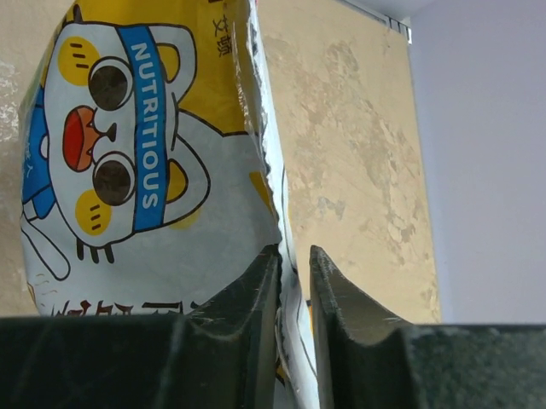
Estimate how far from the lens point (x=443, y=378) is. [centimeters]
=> Roughly 3.0 cm.
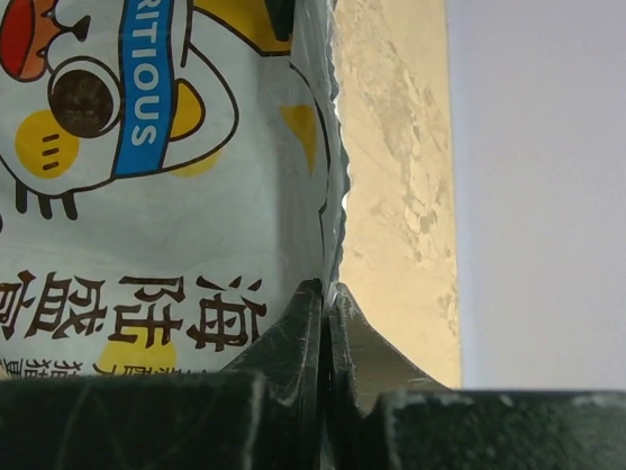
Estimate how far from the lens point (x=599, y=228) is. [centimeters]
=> Roughly 62.6 cm.
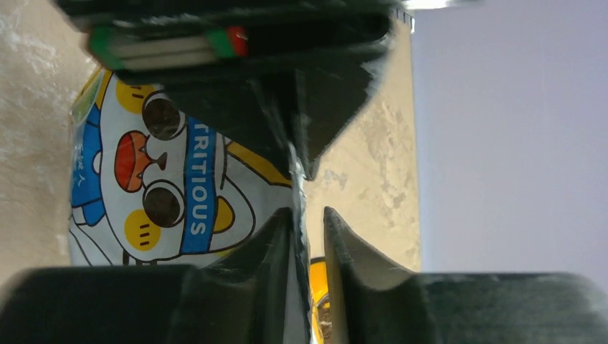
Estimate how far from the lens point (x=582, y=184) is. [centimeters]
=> Roughly 52.7 cm.
